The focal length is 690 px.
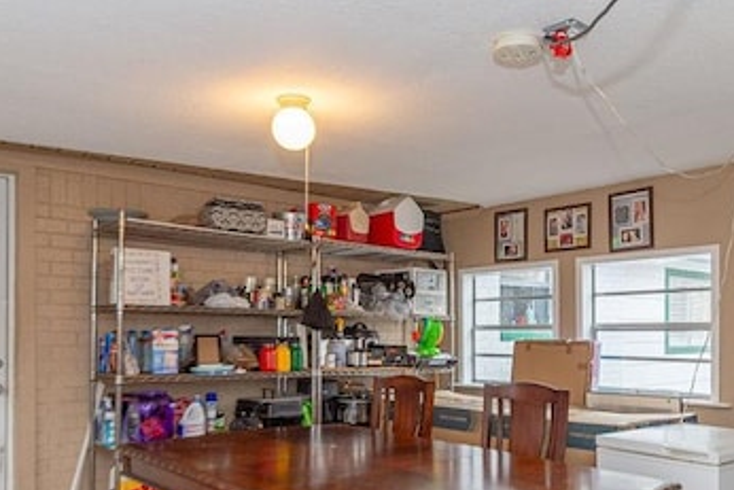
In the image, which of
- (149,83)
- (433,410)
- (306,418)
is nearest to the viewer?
(149,83)

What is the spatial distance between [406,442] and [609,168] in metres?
2.11

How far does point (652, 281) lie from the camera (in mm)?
4186

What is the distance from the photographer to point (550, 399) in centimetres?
265

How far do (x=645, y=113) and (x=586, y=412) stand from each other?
1.43 meters

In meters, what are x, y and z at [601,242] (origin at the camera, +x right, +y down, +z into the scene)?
(1.55, -0.01, 4.42)

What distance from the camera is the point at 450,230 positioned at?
18.3 ft

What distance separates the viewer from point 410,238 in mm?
4807

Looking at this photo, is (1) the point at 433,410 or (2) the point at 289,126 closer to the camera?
(2) the point at 289,126

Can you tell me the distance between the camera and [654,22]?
212cm

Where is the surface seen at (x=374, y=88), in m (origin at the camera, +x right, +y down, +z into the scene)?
(0.04, -0.61, 2.80)

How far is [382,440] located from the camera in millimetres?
2925

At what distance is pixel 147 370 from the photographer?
389 cm

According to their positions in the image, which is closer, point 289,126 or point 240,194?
point 289,126

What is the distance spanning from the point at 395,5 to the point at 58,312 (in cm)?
285

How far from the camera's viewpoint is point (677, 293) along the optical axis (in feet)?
13.2

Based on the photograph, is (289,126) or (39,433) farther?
(39,433)

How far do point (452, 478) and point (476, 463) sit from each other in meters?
0.26

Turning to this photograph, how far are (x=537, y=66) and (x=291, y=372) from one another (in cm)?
252

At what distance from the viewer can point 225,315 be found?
175 inches

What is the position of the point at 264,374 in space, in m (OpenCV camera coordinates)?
(-0.61, 0.79, 4.15)

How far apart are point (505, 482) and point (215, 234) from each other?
254 centimetres

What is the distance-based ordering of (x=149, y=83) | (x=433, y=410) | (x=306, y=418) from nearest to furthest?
(x=149, y=83), (x=433, y=410), (x=306, y=418)
